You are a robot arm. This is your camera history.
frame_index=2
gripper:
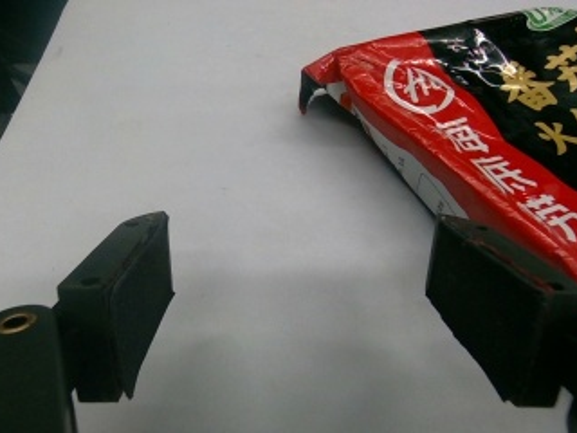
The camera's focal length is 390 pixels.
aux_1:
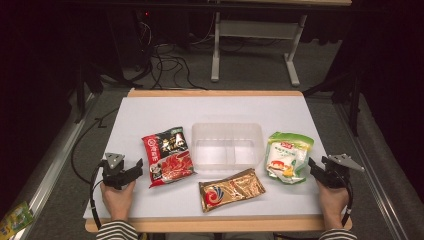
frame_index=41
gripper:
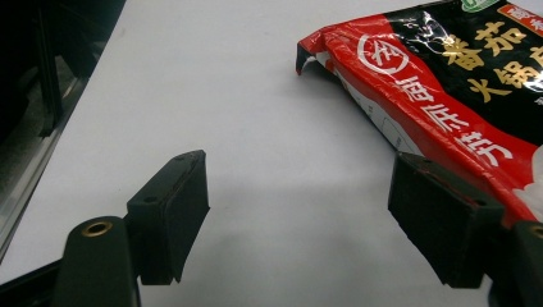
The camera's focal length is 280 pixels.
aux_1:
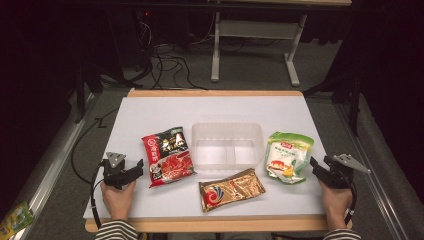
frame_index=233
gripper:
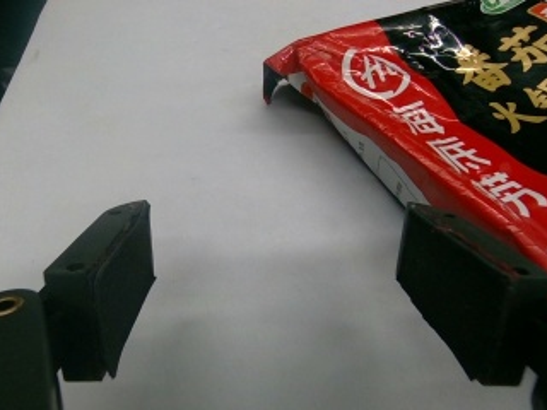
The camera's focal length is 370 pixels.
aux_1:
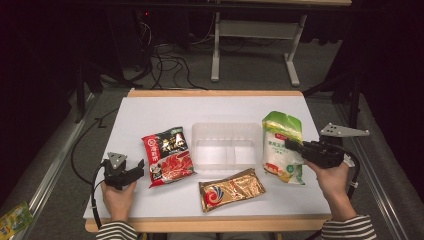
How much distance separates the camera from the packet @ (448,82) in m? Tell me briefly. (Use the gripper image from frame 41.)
The depth is 0.139 meters.

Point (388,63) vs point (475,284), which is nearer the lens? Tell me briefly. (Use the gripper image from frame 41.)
Point (475,284) is the nearer one.

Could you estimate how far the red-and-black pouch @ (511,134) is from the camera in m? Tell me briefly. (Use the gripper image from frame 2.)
It's roughly 0.147 meters from the lens.

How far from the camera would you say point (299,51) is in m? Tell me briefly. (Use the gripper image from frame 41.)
Estimated at 0.161 meters.

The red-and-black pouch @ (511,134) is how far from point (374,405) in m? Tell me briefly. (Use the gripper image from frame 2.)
Roughly 0.106 meters.

